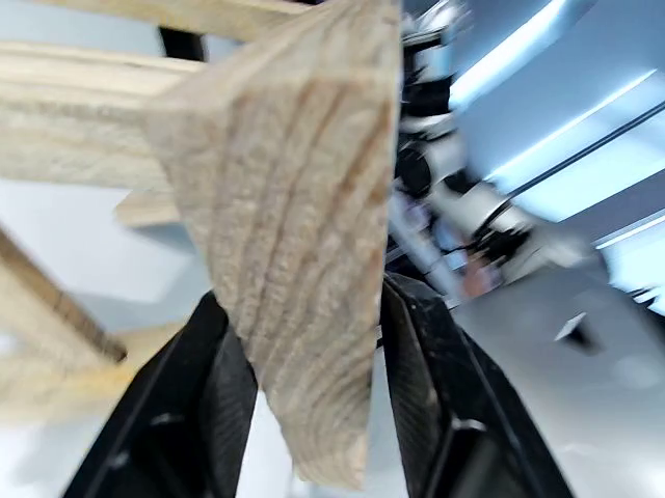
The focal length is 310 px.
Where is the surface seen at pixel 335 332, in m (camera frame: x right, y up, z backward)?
(0.000, -0.014, -0.067)

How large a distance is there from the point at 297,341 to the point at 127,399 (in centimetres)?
3.4

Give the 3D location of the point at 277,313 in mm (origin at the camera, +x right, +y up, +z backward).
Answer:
(-12, -10, -66)

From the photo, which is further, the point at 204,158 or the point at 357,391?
the point at 357,391

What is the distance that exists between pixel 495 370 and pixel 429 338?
0.52 inches

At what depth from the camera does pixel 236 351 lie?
0.224 feet

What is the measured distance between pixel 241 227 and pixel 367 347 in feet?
0.12

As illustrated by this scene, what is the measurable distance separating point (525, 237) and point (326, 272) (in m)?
0.32

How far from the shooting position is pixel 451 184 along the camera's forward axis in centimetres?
36.2

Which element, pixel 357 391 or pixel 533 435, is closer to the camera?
pixel 533 435

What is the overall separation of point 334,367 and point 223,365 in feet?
0.08

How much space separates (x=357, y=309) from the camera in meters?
0.06

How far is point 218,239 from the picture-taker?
0.06 meters

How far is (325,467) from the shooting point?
11.2 cm

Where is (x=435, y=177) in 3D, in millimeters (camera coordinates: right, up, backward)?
(115, 101, -357)

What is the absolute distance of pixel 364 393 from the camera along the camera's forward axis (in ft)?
0.26

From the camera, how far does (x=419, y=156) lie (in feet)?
1.15

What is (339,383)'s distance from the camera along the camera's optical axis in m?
0.08

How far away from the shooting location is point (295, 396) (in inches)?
3.28

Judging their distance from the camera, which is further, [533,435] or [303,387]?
[303,387]

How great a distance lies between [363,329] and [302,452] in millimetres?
66
